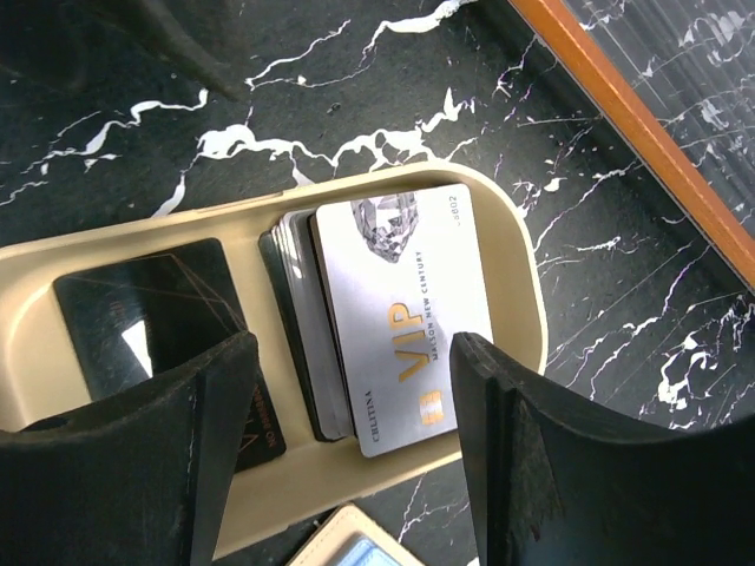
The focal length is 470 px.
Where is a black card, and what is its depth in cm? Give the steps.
Position in the image: (139, 315)
Edge pixels: (72, 340), (233, 287)
Span in pixels = √((233 − 72)² + (340 − 287)²) = 169 px
Physical span ≈ 5.5 cm
Depth = focal length × physical span / span in pixels = 470 × 5.5 / 169 = 15.3 cm
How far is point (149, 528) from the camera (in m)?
0.07
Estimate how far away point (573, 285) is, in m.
0.23
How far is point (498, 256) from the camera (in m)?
0.17
